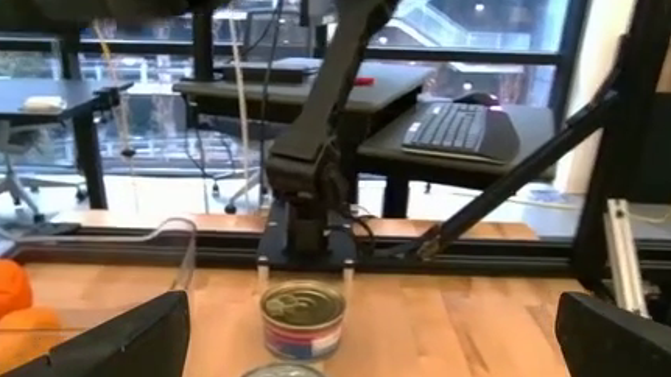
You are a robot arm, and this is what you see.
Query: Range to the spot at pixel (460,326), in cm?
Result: Roughly 61.9 centimeters.
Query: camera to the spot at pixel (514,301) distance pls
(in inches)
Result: Roughly 26.8 inches.
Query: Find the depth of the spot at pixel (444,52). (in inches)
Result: Roughly 122.9 inches.
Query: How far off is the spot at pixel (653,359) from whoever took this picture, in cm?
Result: Roughly 7.7 centimeters.
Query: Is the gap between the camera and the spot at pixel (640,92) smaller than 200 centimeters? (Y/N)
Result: Y.
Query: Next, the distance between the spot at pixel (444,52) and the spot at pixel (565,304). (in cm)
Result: Roughly 319.1 centimeters.
